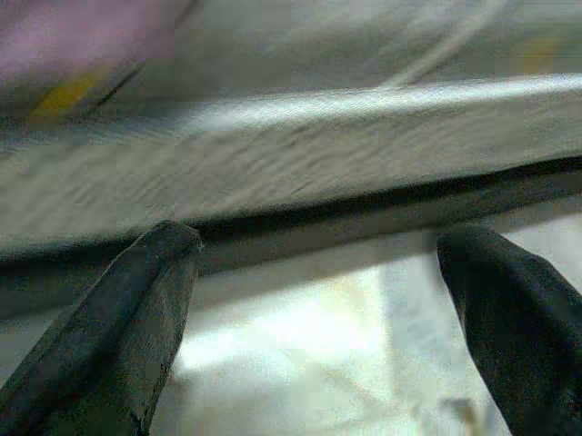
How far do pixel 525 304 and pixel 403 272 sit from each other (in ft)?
1.753

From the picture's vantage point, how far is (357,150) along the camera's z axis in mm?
202

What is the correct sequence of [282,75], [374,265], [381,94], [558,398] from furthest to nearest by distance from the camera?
1. [374,265]
2. [381,94]
3. [282,75]
4. [558,398]

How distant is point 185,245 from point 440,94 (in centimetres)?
15.1

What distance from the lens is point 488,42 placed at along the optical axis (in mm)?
167

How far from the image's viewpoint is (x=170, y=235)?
0.085 m

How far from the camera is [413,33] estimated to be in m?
0.149

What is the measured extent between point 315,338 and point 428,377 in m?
0.181

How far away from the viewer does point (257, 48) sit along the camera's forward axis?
0.129 m

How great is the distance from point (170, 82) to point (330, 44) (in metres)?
0.060

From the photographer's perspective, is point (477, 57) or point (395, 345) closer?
point (477, 57)

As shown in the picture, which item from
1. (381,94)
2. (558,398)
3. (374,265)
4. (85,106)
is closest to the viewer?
(558,398)

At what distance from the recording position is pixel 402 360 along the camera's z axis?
1.735 ft

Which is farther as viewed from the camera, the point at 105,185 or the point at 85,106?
the point at 105,185

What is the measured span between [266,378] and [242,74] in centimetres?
42.6

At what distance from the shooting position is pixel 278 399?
468 mm

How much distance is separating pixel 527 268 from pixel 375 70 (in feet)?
0.363

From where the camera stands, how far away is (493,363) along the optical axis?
7.8 centimetres

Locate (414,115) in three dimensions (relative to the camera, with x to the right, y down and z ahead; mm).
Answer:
(63, -50, 188)

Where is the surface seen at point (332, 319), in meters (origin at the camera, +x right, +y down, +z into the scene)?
(0.059, 0.148, 0.522)

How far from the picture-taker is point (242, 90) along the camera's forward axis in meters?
0.139

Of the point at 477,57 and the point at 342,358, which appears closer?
the point at 477,57

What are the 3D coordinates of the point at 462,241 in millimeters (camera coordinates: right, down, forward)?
(42, 7, 91)
